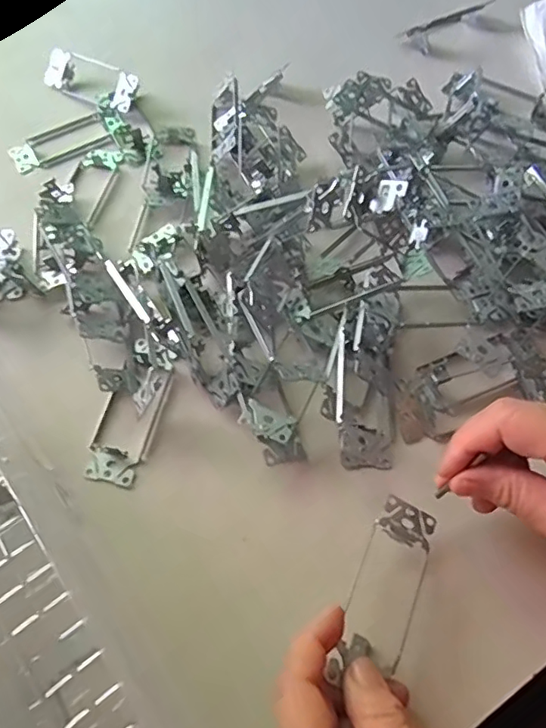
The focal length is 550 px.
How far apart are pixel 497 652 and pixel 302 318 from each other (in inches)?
9.33

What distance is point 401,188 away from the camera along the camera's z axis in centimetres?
32.7

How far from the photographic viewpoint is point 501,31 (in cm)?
55.0

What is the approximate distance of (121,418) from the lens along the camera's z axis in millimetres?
377

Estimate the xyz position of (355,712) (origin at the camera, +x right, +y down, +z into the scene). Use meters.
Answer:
(0.038, 0.161, 0.256)

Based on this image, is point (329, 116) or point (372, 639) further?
point (329, 116)

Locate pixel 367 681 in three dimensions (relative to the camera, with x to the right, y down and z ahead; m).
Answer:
(0.046, 0.153, 0.267)

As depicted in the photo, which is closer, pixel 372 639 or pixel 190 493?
pixel 372 639

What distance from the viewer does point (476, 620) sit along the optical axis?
31.4 cm

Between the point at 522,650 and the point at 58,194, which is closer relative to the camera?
the point at 522,650

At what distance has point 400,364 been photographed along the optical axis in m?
0.39

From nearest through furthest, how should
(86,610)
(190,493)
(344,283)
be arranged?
(86,610)
(190,493)
(344,283)

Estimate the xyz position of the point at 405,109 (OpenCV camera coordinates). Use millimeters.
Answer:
(117, -225, 488)

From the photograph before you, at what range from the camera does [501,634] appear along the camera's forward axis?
0.31 metres

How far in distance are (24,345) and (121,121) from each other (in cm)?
24.2

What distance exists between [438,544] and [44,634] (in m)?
0.22

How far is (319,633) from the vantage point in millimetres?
272

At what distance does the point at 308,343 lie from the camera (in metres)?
0.39

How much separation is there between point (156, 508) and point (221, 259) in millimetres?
185

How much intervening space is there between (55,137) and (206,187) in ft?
0.62

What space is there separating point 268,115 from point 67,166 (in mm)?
184

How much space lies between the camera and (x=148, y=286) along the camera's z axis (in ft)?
1.38

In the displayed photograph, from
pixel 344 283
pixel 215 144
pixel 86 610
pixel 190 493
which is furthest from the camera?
pixel 215 144
